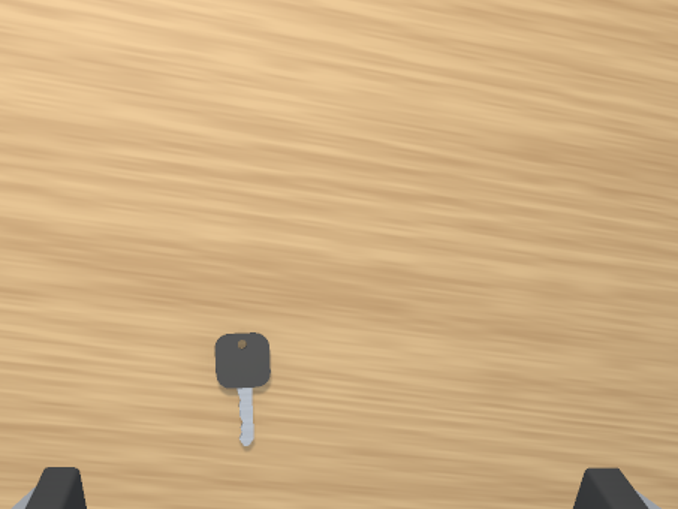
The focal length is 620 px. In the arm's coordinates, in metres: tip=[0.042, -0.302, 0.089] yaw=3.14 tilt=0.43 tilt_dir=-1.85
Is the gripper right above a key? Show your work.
Key: pixel (243, 372)
Spot straight below the gripper: (246, 364)
Offset right in the image ~ -0.002 m
Offset up in the image ~ -0.003 m
Image right, in the arm's axes = (cos(yaw), sin(yaw)) = (cos(3.14), sin(3.14)) = (-1.000, 0.002)
Image up, in the arm's axes = (-sin(yaw), cos(yaw)) = (-0.002, -1.000)
Move = offset right * image right + offset up * image up = -0.002 * (-1.000, 0.002) + (-0.003) * (-0.002, -1.000) = (0.002, 0.003) m
Target = tip + move = (0.042, -0.302) + (0.002, 0.003) = (0.044, -0.299) m
Distance to move = sqrt(0.002**2 + 0.003**2) = 0.004 m
Lined up (within 0.02 m)? 0.004 < 0.02, so yes
